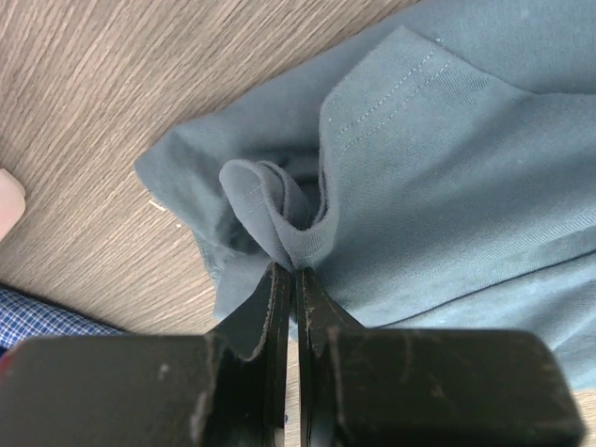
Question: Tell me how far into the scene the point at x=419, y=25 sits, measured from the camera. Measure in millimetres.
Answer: The point at x=419, y=25 sits about 145 mm away.

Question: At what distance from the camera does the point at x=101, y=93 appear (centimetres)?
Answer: It's roughly 19.2 cm from the lens.

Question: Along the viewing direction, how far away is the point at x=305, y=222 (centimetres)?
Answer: The camera is 16.3 cm from the point at x=305, y=222.

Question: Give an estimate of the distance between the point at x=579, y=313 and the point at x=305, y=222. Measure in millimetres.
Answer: It's about 165 mm.

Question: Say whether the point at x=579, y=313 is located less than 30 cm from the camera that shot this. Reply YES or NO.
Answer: YES

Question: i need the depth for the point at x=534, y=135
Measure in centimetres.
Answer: Maybe 15.9 cm.

